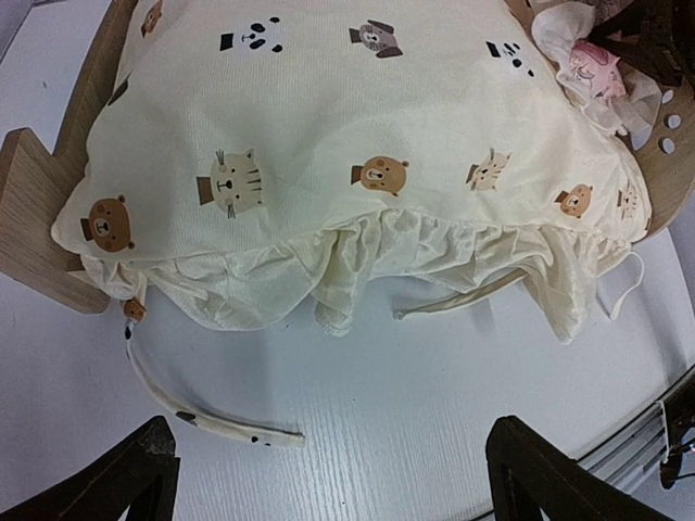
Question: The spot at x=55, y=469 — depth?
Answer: 0.199 m

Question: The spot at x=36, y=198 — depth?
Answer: 0.151 m

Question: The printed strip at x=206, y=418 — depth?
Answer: 0.250 m

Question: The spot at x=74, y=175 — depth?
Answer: 0.193 m

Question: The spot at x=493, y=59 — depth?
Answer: 0.174 m

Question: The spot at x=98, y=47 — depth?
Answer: 0.217 m

